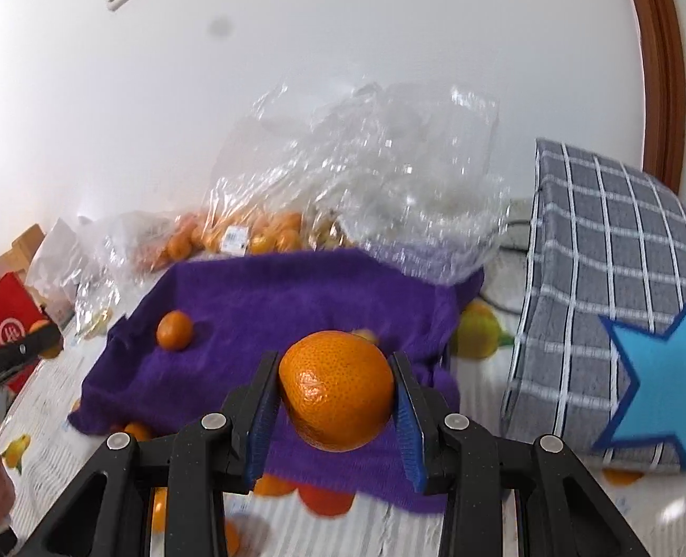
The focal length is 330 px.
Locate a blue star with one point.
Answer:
(645,350)

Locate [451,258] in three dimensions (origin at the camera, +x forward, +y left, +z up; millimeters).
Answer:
(262, -91, 17)

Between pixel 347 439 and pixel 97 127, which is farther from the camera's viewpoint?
pixel 97 127

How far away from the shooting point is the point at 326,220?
37.2 cm

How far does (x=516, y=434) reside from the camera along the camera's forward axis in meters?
0.156

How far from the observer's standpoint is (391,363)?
4.30 inches

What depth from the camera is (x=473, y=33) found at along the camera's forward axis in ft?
0.997

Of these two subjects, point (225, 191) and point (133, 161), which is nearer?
point (225, 191)

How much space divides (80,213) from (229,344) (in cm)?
69.7

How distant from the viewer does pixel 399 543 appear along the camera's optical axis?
0.450 ft

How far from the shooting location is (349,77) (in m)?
0.377

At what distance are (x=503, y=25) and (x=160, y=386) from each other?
579 millimetres

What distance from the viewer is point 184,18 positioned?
33.5cm

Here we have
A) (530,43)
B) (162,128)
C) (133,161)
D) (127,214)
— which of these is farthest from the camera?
(133,161)

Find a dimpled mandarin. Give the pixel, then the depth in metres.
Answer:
(336, 390), 0.091 metres

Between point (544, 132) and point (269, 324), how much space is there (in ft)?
1.444

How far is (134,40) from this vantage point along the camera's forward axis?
356mm

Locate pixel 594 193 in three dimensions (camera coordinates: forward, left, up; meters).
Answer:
(0.245, -0.253, 0.085)

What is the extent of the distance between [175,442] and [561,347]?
0.779 ft
